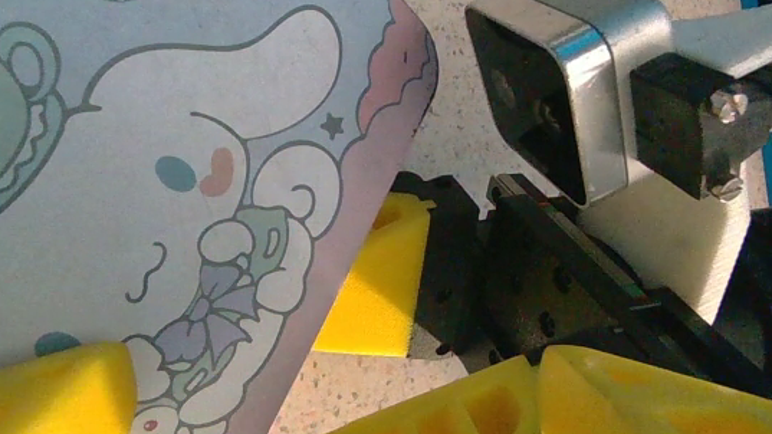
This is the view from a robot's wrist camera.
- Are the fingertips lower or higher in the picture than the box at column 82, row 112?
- lower
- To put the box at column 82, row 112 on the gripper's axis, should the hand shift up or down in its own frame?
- up
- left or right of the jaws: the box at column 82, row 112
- left
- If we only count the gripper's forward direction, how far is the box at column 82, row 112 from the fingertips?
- 0.018 m
